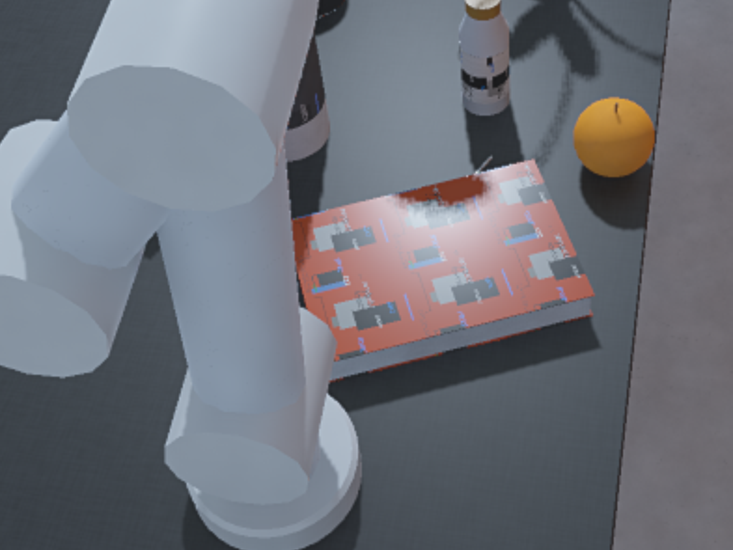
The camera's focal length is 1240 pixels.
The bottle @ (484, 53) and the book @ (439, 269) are 20 centimeters apart.
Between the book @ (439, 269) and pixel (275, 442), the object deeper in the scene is the book @ (439, 269).
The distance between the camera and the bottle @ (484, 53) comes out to 106 centimeters.
